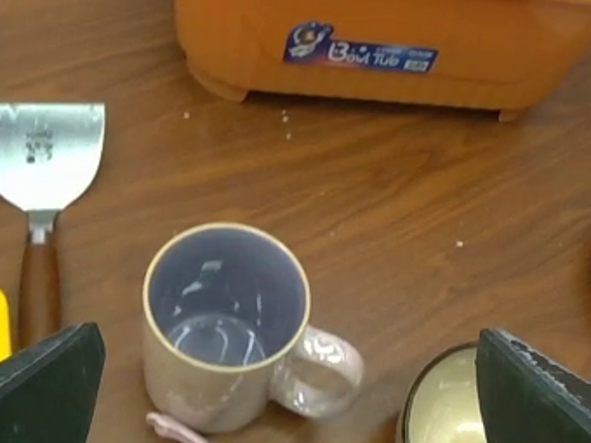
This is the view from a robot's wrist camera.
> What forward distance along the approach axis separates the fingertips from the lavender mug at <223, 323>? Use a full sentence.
Depth-wise, along the approach, the lavender mug at <223, 323> lies in front of the fingers by 17.3cm.
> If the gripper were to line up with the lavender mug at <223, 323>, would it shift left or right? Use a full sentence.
From the hand's current position, the lavender mug at <223, 323> is to the left.
